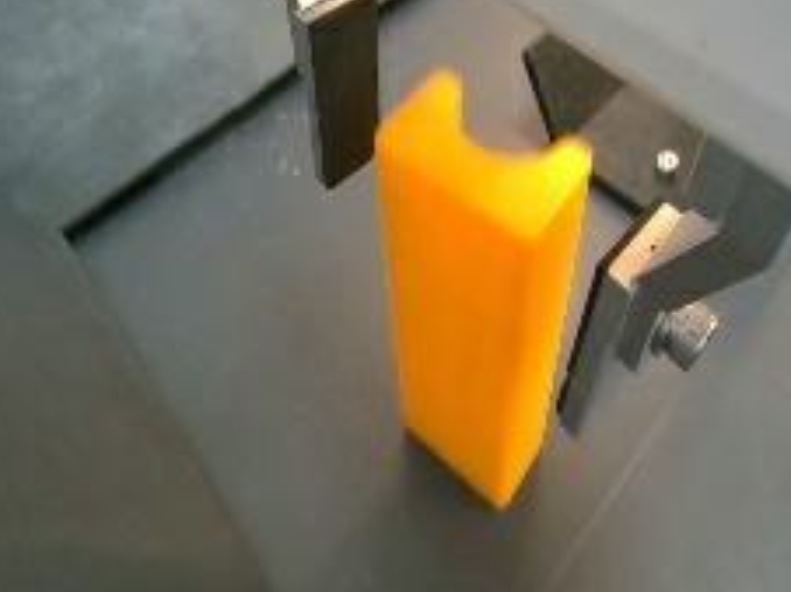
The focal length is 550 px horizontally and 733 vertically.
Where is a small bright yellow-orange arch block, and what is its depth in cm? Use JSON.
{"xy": [481, 246], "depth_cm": 13.1}
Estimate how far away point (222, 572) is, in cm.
17.6
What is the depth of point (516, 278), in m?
0.129
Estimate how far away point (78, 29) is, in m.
0.272
